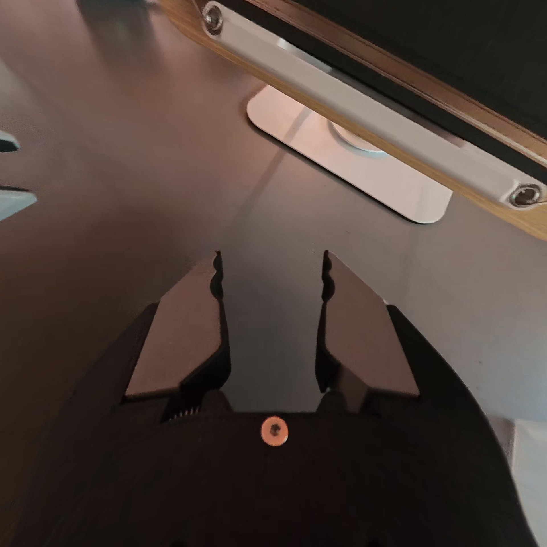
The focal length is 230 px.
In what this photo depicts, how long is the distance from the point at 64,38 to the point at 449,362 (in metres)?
0.472

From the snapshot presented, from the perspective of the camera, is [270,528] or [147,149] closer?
[270,528]

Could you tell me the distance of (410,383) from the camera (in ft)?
0.209

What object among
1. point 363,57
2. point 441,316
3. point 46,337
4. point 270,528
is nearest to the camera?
point 270,528

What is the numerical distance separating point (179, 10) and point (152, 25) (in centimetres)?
18.9

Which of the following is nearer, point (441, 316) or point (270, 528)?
point (270, 528)

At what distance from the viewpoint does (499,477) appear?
0.047 meters

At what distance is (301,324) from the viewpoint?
0.169m

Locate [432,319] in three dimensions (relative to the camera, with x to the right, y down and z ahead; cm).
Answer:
(12.9, 3.7, 18.6)

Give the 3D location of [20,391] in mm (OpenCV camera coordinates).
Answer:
(-145, 67, 131)

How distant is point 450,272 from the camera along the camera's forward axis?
0.204 meters

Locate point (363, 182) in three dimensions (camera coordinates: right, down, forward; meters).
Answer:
(0.088, -0.088, 0.223)

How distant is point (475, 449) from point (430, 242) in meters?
0.203

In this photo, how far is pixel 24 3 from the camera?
0.809ft

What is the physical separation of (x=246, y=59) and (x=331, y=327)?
0.153 meters

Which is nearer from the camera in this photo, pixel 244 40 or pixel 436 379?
pixel 436 379

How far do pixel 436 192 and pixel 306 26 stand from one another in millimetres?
191

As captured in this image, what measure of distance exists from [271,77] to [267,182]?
0.268 feet

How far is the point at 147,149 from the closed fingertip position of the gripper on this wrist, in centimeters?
15.5

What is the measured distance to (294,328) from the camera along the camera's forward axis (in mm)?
167

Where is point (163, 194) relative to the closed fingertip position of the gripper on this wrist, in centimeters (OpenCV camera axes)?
(-9.1, -5.1, 3.7)

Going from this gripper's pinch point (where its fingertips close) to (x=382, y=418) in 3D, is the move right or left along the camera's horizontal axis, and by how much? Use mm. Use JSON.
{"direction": "right", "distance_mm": 27}

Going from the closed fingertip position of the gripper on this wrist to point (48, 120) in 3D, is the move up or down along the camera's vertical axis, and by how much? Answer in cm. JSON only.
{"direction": "up", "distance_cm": 11.9}

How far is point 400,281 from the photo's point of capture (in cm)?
19.4

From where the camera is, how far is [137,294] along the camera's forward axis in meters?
0.160

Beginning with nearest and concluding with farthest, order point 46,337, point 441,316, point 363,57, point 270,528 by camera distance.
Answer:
1. point 270,528
2. point 363,57
3. point 46,337
4. point 441,316

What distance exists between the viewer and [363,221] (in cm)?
21.1
